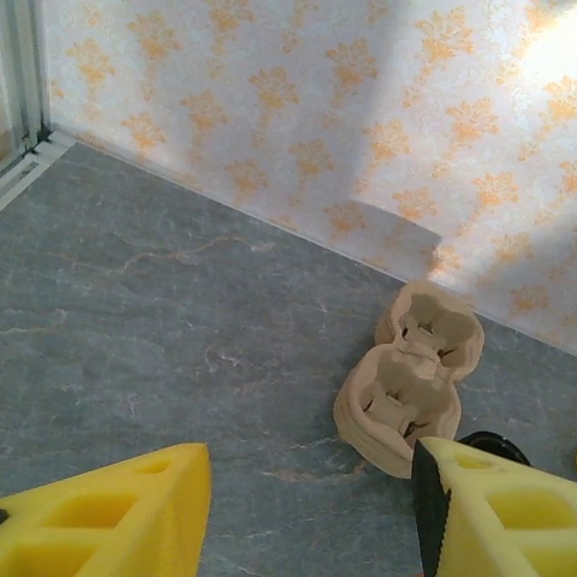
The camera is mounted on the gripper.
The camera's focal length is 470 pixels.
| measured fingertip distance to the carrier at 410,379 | 39.2 centimetres |
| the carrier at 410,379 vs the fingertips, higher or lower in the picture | higher |
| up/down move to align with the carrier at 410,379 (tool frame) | down 21.1 centimetres |
